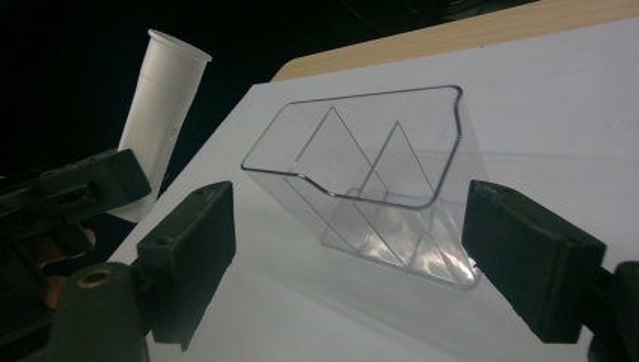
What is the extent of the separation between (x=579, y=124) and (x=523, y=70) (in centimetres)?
7.9

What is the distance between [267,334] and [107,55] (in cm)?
100.1

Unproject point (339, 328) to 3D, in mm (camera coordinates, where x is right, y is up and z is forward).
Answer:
(14, -98, 218)

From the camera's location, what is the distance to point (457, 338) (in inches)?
7.01

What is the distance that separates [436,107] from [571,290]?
120 mm

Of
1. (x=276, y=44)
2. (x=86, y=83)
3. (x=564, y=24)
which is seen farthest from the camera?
(x=276, y=44)

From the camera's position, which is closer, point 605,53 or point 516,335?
point 516,335

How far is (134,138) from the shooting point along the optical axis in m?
0.15

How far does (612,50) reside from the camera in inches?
9.44

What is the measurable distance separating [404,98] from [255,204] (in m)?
0.23

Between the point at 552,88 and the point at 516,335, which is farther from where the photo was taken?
the point at 552,88

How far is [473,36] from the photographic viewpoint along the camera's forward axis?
0.37 m

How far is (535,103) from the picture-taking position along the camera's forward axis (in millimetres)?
247

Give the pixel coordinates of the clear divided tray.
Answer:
[377, 187]

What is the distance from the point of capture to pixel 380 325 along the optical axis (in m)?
0.20

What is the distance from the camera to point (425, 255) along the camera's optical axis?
0.18 m

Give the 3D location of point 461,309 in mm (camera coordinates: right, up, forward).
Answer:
(81, -74, 186)

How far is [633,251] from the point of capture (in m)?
0.16
